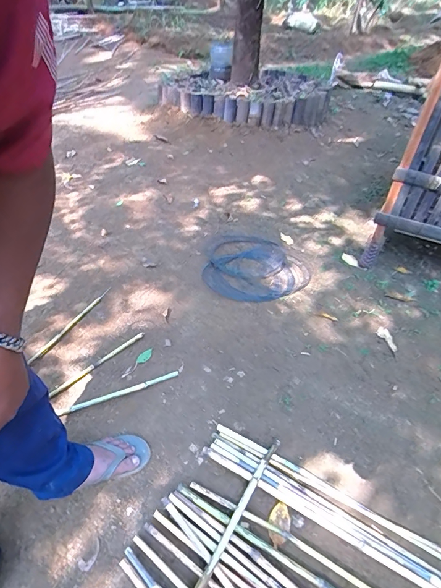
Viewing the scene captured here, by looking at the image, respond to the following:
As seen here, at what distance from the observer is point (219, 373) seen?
1.109 m

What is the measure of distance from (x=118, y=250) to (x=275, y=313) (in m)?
0.790

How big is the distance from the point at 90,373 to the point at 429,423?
3.301 ft

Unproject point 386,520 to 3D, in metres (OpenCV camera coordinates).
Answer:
(0.383, 0.523, 0.803)

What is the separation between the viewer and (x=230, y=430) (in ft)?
3.029

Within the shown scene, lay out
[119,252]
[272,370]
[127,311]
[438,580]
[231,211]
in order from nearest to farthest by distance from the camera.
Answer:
[438,580], [272,370], [127,311], [119,252], [231,211]

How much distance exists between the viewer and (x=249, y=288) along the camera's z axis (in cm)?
141.4

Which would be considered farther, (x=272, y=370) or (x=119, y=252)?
(x=119, y=252)

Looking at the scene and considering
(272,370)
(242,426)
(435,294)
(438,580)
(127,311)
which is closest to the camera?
(438,580)

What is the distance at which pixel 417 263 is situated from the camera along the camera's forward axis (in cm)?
157.4

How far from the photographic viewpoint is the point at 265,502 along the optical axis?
81.1 cm

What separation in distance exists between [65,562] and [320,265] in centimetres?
137.7

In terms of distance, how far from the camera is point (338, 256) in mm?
1644

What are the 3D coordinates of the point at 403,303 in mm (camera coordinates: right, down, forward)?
(689, 41, 1386)

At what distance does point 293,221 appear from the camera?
1.907m

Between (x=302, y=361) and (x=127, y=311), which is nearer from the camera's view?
(x=302, y=361)

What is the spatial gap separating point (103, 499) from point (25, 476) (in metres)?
0.196

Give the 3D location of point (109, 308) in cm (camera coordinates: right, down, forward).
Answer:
(-42.1, 5.7, 132.0)

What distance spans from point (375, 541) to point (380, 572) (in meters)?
0.055

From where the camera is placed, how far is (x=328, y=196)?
7.138 ft

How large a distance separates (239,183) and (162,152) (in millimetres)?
763

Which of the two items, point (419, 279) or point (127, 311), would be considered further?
point (419, 279)

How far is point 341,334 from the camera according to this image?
1256mm
